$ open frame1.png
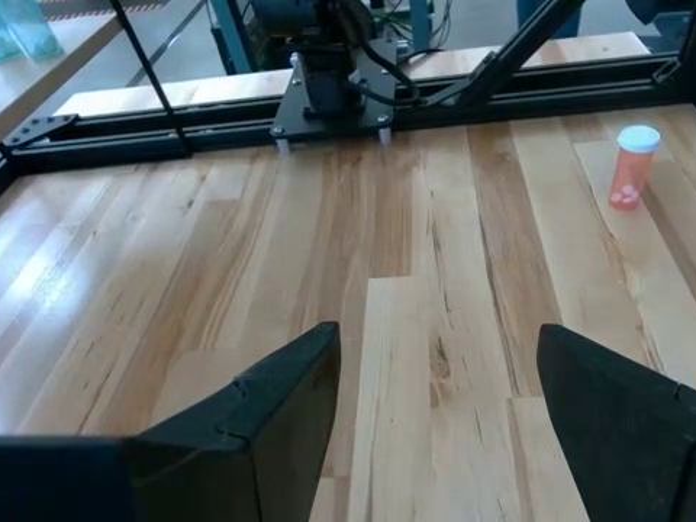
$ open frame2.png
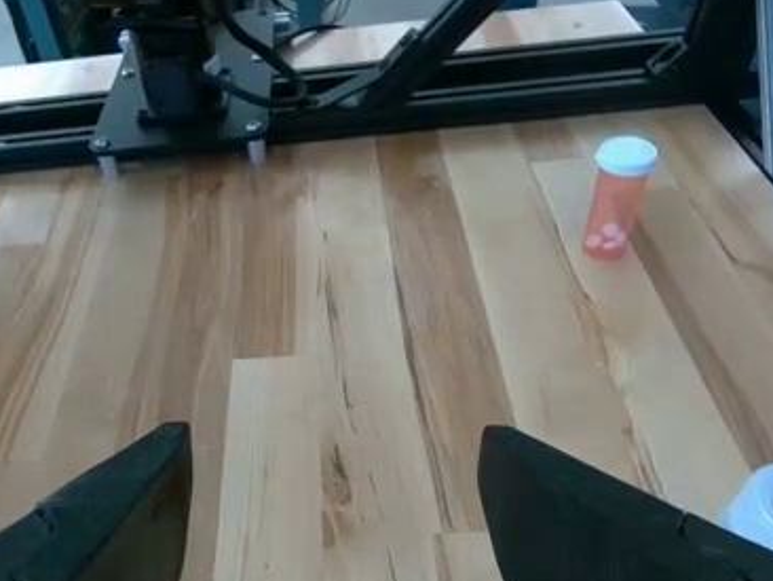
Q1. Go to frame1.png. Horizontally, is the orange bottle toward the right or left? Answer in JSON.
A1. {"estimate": "right"}

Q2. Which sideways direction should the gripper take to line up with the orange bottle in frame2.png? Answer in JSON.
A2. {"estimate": "right"}

